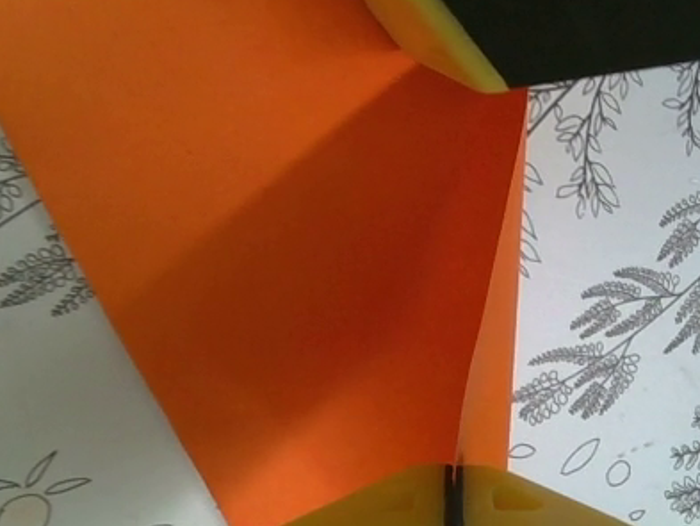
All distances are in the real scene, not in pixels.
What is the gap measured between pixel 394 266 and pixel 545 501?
0.066 metres

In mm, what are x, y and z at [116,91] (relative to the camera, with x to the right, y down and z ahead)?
(-40, -29, 124)

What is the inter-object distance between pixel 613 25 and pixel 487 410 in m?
0.087

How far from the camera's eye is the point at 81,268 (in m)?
0.127

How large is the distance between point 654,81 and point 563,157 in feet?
0.096

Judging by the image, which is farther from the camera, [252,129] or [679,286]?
[679,286]

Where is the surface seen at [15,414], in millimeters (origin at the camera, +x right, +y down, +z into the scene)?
(-56, 26, 126)

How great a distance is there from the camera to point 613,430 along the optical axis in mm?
152

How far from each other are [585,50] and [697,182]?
0.273 ft

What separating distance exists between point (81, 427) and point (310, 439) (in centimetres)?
4.0

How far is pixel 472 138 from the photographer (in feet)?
0.452

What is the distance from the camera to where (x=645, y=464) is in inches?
6.10

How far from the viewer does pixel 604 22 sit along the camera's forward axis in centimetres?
8.2

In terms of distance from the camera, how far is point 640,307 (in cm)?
15.2

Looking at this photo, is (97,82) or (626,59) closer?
(626,59)

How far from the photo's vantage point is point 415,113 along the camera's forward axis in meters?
0.135

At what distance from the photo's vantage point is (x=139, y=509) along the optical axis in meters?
0.132

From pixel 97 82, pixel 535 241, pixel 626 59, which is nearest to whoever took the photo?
pixel 626 59

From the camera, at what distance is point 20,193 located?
12.4 cm

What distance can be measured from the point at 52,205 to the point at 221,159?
1.14 inches

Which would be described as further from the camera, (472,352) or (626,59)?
(472,352)

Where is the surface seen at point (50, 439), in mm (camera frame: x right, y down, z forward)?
(-51, 30, 128)

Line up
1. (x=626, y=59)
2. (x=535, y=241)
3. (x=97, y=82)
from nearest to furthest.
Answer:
1. (x=626, y=59)
2. (x=97, y=82)
3. (x=535, y=241)
